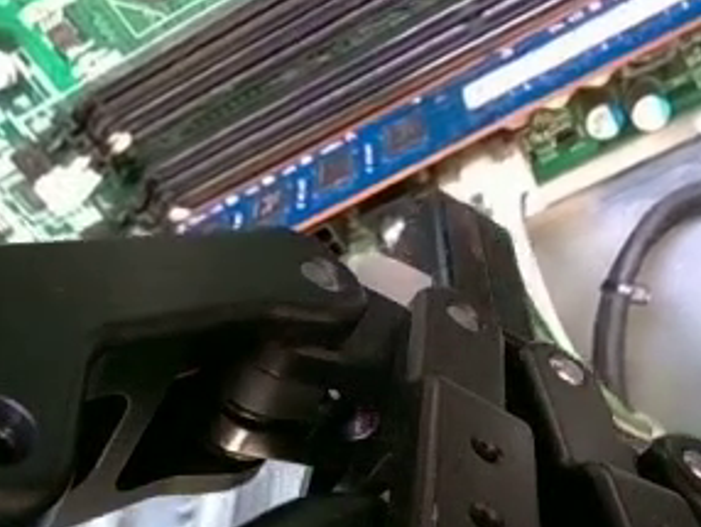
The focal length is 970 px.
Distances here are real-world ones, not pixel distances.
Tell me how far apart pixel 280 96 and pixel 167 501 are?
102mm

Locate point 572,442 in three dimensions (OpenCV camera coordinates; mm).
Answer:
(26, 21, 111)

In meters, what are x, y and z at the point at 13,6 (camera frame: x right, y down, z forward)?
(-0.067, -0.051, 0.198)

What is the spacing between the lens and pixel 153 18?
7.78 inches

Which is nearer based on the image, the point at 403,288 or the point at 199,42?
the point at 403,288

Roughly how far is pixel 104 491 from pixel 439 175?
11.5 centimetres

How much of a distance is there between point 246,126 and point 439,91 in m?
0.042

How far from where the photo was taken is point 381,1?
190mm

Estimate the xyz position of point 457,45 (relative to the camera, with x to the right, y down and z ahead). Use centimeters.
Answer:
(2.1, -4.3, 19.3)

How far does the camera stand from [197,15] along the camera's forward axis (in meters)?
0.197

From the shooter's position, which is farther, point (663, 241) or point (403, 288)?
point (663, 241)

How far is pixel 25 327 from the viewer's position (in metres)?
0.082

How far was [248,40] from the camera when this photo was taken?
0.194m

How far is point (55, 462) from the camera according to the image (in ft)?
0.235

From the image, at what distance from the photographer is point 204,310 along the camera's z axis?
0.100m

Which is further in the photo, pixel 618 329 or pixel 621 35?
pixel 618 329

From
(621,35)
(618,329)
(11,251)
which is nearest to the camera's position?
(11,251)

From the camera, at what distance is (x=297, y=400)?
0.363ft

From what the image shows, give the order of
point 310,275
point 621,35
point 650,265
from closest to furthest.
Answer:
point 310,275 → point 621,35 → point 650,265

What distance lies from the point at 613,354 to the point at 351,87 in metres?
0.086

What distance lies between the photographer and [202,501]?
227 mm

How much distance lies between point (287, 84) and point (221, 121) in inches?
0.63
